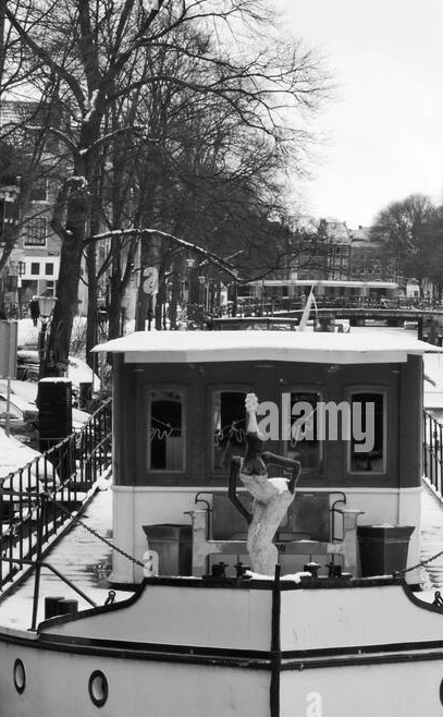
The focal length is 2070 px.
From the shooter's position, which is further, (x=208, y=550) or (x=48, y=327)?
(x=48, y=327)

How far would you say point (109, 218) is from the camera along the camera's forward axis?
61.3 meters

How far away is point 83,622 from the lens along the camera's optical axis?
13473mm

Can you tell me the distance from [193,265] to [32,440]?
106 ft

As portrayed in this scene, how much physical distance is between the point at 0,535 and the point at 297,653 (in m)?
4.97

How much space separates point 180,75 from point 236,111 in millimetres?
7350

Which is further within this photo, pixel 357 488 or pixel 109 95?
pixel 109 95

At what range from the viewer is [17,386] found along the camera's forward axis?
166 feet

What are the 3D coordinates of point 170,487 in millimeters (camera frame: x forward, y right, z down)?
(15965, -395, 994)

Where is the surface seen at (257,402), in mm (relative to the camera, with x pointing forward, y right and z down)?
(15736, 272, 335)

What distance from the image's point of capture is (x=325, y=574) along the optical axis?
1526cm

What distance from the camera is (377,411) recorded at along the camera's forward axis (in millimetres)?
16089

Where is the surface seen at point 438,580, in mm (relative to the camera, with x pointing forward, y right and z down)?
(17358, 1827, 1867)

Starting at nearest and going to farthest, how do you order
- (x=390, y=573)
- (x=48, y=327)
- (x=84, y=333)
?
1. (x=390, y=573)
2. (x=48, y=327)
3. (x=84, y=333)

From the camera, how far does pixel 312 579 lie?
493 inches

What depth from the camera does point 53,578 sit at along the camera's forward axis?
17.5 meters

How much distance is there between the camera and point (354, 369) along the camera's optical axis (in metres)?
16.0

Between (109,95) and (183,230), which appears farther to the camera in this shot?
(183,230)

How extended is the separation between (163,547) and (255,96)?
3349 centimetres

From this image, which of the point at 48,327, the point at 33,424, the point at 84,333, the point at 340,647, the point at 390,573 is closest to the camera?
the point at 340,647

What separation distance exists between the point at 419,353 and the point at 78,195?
30.4 metres

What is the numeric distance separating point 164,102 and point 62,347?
6174 millimetres

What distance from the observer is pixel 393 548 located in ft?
51.7
